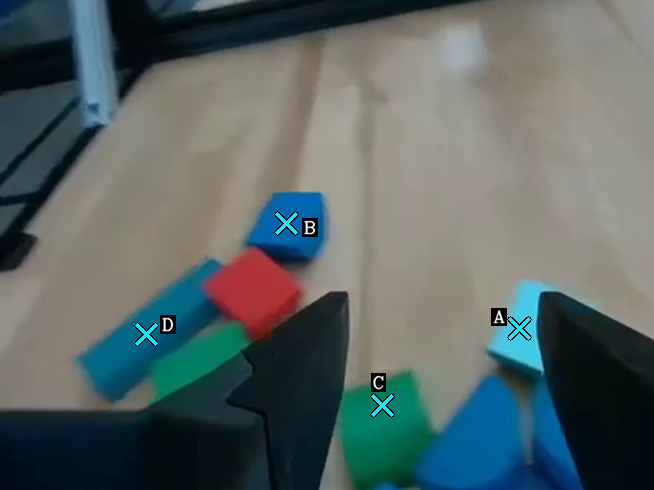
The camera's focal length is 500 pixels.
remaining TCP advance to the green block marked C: 4.3 cm
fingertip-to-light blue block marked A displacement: right by 3.5 cm, down by 4.5 cm, forward by 6.3 cm
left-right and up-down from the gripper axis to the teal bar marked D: left by 12.1 cm, down by 6.6 cm
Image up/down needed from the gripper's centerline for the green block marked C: down
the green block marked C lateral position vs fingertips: left by 1.5 cm
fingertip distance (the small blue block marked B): 15.1 cm
